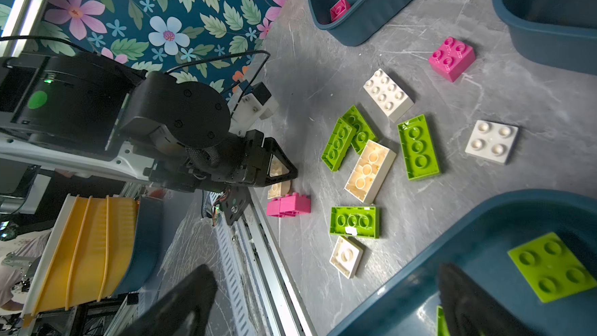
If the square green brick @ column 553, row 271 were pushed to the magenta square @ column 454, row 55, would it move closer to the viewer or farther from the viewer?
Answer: farther
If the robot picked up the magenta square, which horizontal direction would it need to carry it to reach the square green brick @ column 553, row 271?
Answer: right
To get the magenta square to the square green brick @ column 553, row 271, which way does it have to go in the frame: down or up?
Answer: down
